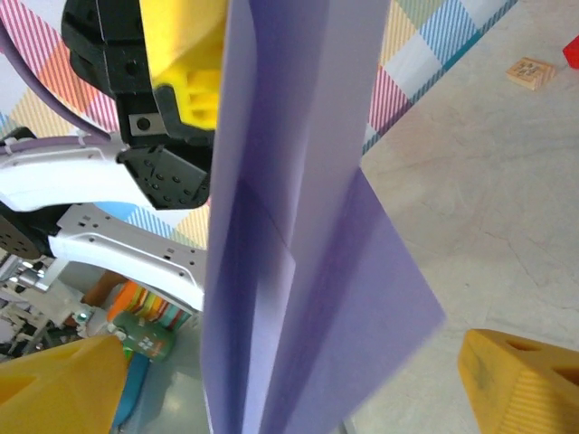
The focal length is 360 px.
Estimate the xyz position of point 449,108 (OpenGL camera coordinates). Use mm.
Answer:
(262, 177, -565)

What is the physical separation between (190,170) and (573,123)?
15.75 inches

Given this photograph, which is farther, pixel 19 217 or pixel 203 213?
pixel 203 213

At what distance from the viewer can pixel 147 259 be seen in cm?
41.1

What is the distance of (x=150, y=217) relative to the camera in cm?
73.0

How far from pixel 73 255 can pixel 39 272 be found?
488mm

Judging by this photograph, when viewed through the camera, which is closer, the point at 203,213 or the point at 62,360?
the point at 62,360

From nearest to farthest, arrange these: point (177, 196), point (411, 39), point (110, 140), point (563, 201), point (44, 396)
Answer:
point (44, 396)
point (177, 196)
point (110, 140)
point (563, 201)
point (411, 39)

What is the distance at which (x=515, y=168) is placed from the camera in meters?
0.40

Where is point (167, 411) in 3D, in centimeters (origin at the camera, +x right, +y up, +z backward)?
(-21.3, -35.0, -63.7)

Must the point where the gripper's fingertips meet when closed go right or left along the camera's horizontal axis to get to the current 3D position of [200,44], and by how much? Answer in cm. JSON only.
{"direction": "left", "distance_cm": 2.3}

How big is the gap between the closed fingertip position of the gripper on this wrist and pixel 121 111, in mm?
125

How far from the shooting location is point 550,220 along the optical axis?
1.085 ft

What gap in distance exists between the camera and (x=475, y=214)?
400 mm

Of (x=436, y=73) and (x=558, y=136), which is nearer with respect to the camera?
(x=558, y=136)

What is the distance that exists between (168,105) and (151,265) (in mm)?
332

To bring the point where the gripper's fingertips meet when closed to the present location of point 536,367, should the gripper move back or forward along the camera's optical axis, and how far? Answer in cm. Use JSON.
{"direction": "back", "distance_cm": 2.4}

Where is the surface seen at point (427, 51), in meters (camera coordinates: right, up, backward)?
(0.273, 0.321, -0.677)

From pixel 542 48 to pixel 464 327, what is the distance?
414 mm

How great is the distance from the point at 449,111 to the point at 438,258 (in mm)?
278

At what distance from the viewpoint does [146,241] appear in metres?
0.42

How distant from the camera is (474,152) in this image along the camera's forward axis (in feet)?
1.51

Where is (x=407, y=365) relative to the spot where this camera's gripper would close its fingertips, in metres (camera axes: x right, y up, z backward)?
(0.119, -0.111, -0.257)

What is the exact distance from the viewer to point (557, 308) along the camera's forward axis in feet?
0.93

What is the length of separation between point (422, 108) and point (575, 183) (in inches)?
13.06

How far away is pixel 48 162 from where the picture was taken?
0.31 meters

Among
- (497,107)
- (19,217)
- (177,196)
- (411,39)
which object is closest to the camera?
(177,196)
